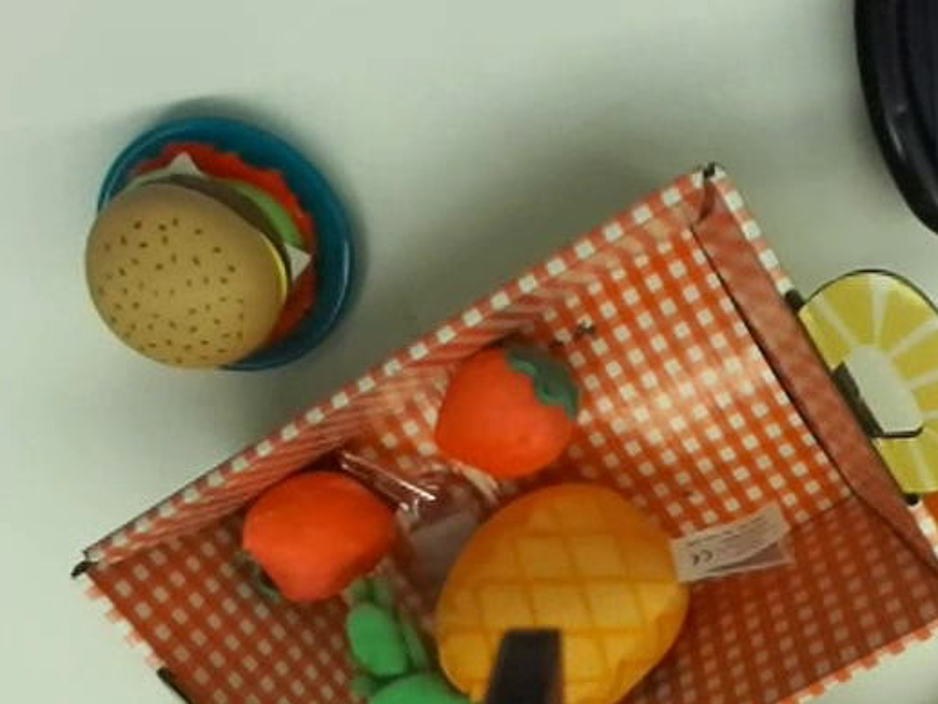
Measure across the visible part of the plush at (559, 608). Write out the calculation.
Real size ≈ 8.2 cm
Edge pixels: (479, 527), (635, 684)
Apparent size = √((635 - 479)² + (684 - 527)²) = 221 px
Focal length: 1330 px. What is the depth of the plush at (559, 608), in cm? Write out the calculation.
Depth = focal length · real size / apparent size = 1330 · 8.2 / 221 = 49.3 cm
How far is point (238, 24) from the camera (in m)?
0.491
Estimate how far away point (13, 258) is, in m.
0.528
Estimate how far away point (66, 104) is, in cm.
50.4
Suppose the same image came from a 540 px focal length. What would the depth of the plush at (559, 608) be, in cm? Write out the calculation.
Depth = focal length · real size / apparent size = 540 · 8.2 / 221 = 20.0 cm
